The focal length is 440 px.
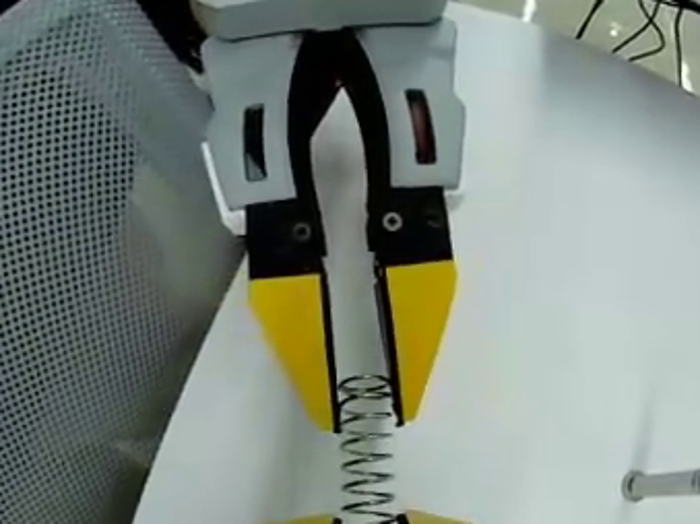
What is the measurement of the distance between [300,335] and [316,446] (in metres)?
0.087

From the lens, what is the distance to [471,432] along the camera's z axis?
186mm

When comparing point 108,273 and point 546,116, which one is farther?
point 546,116

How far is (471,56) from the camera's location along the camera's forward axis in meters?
0.323

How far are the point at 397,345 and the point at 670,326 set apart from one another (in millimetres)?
196

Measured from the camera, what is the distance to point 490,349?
0.205 m

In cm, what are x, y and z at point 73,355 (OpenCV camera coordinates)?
(-14.0, 4.2, 18.5)

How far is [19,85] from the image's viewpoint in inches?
5.25

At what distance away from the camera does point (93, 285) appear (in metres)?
0.195

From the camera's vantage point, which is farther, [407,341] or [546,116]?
[546,116]

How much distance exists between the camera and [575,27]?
5.369 ft

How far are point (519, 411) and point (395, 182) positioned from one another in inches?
5.17

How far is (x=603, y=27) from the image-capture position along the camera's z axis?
1.641 meters

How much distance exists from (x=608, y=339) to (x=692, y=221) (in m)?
0.138

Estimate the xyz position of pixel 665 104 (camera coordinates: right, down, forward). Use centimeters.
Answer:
(29.0, -16.1, 31.2)

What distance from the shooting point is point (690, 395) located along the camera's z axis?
0.614 feet

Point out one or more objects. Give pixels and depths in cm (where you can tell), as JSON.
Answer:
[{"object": "spring", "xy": [368, 459]}, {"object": "pin", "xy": [667, 485], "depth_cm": 13.5}]
